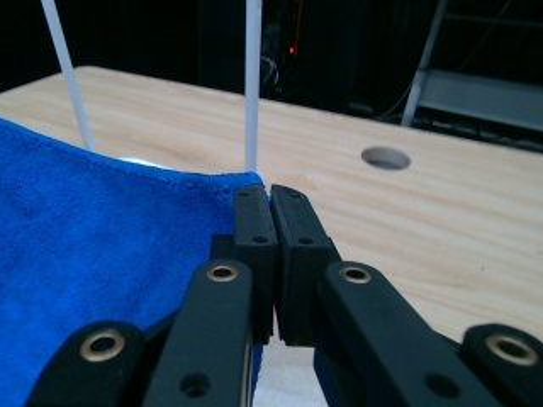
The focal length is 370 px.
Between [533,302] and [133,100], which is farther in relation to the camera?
[133,100]

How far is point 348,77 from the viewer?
153.0 cm

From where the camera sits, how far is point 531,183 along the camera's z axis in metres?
0.366

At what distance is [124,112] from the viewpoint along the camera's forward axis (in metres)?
0.472

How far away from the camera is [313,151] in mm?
401

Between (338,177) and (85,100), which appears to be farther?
(85,100)

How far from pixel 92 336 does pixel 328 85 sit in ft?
5.834

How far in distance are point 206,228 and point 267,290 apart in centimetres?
5.8

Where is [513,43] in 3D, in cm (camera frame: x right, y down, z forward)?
(97.9, -65.4, 159.1)

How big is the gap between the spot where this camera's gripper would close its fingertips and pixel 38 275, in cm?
12.7

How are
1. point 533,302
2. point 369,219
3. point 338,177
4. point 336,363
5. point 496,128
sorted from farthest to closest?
1. point 496,128
2. point 338,177
3. point 369,219
4. point 533,302
5. point 336,363

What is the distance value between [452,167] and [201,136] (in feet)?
0.878

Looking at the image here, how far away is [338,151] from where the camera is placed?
0.403m

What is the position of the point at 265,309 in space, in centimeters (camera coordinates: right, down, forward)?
(-0.1, 2.3, 8.0)

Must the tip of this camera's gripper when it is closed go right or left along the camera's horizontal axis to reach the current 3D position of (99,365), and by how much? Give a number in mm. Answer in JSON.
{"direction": "left", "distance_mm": 22}

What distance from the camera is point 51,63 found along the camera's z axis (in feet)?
3.257

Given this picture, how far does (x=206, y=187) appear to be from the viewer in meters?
0.130

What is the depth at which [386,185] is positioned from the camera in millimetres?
355

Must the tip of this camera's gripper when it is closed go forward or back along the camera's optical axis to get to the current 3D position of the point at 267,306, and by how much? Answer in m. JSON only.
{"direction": "back", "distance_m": 0.032}

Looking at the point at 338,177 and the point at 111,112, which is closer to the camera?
the point at 338,177

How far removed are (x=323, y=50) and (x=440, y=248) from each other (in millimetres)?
1620

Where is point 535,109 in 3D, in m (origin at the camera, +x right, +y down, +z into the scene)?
(0.916, -0.330, 1.372)

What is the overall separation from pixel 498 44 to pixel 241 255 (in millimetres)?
1917

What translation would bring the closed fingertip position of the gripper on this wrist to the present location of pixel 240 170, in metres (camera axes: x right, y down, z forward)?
(-0.030, -0.039, 0.254)

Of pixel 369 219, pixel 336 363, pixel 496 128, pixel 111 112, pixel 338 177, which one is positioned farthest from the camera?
pixel 496 128

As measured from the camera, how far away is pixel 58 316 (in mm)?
164

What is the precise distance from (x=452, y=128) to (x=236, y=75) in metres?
1.083
